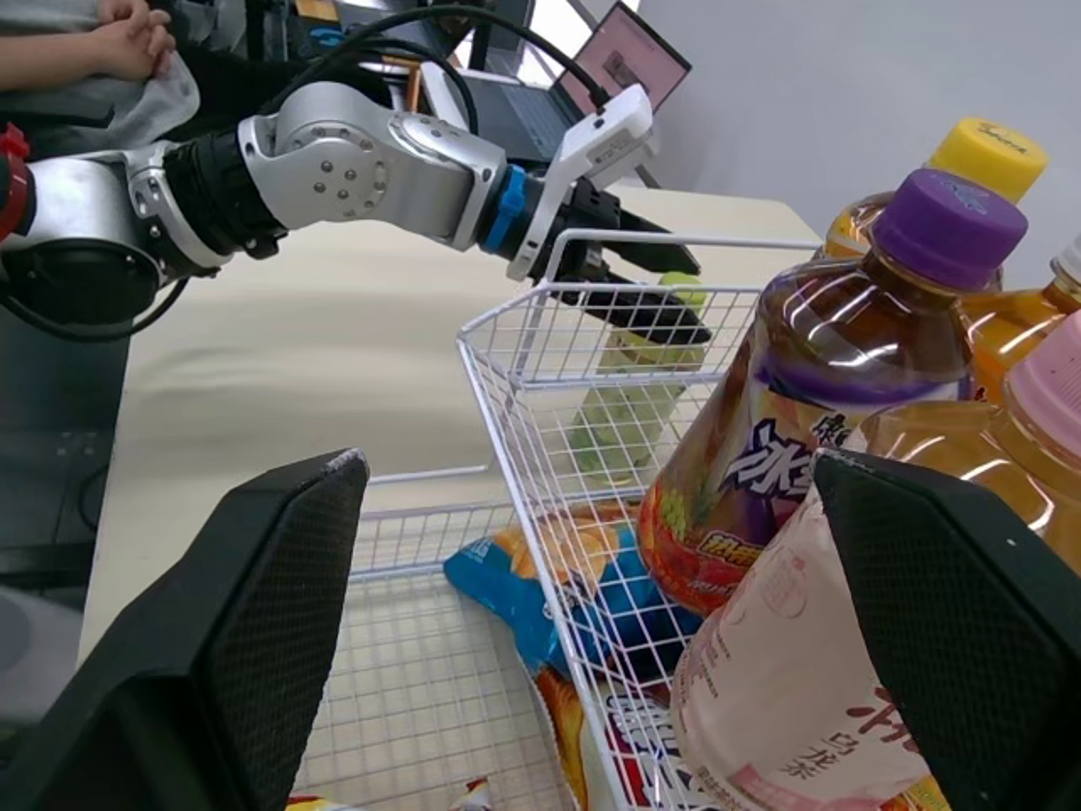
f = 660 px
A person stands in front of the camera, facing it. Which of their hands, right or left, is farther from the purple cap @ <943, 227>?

right

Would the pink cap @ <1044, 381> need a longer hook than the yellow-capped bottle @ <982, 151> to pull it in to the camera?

no

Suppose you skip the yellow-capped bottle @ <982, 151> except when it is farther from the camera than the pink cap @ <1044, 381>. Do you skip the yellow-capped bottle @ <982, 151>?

no

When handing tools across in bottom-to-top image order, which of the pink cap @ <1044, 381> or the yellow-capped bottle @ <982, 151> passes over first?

the pink cap

